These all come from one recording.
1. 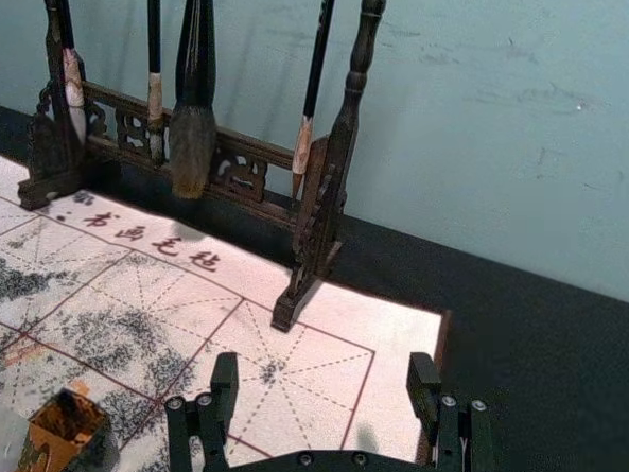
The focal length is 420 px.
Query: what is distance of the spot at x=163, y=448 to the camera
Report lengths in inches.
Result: 8.2 inches
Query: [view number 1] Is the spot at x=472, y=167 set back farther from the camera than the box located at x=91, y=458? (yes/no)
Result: yes
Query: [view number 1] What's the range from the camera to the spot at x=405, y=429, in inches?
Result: 9.5 inches
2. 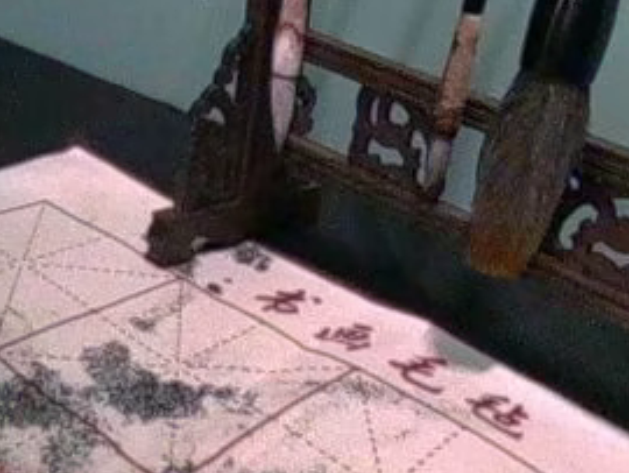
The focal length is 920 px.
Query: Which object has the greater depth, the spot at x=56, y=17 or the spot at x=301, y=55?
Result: the spot at x=56, y=17
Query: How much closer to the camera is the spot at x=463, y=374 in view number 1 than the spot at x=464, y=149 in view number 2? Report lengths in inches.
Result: 7.9 inches
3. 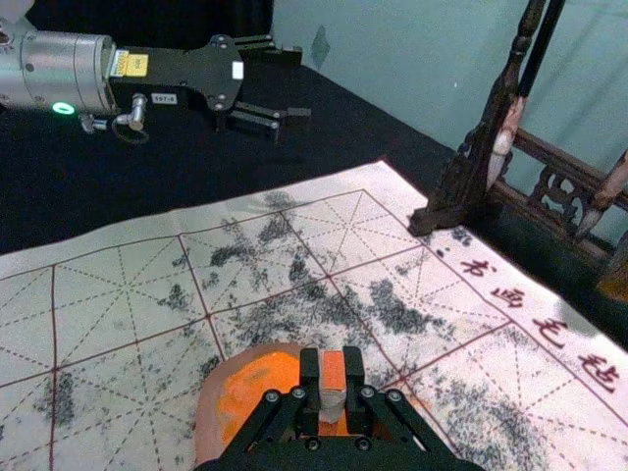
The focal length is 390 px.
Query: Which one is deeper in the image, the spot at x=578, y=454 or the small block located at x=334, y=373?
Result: the spot at x=578, y=454
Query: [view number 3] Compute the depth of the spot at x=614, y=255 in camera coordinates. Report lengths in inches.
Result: 8.6 inches
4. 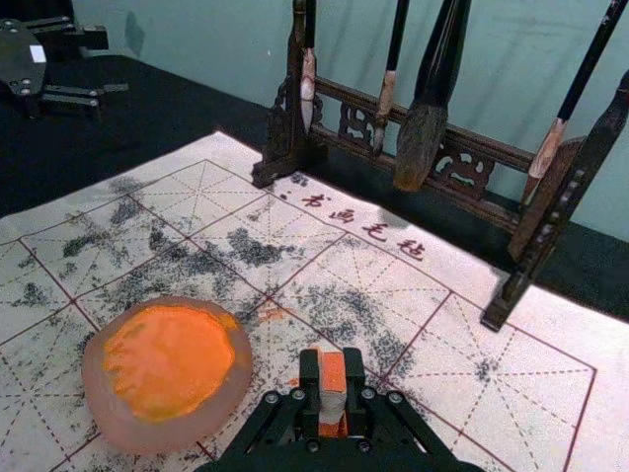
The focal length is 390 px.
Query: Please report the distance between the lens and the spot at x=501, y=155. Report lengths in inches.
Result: 10.3 inches
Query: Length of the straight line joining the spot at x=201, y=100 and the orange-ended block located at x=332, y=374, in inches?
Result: 20.8 inches
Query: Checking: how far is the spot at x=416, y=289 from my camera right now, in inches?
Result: 11.7 inches
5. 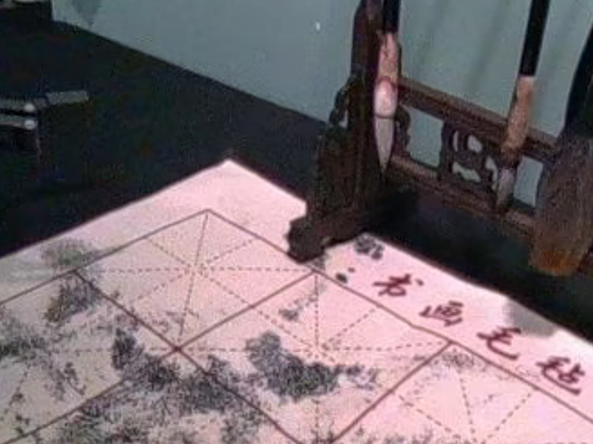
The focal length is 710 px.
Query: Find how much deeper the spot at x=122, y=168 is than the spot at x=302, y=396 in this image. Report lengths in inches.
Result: 8.0 inches
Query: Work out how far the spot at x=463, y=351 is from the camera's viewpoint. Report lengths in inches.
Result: 13.8 inches
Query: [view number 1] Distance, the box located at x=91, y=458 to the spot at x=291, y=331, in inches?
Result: 5.7 inches
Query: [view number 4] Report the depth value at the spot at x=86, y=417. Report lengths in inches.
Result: 8.5 inches
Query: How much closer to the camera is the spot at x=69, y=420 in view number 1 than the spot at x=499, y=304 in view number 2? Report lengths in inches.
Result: 9.3 inches
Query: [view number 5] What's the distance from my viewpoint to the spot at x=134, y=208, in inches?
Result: 19.1 inches
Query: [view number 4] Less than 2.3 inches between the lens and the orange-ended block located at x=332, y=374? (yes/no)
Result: no
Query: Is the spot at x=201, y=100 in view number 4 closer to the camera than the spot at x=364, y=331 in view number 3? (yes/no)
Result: no
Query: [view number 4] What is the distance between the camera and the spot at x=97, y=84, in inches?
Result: 24.0 inches
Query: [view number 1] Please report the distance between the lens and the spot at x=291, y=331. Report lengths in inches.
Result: 11.4 inches
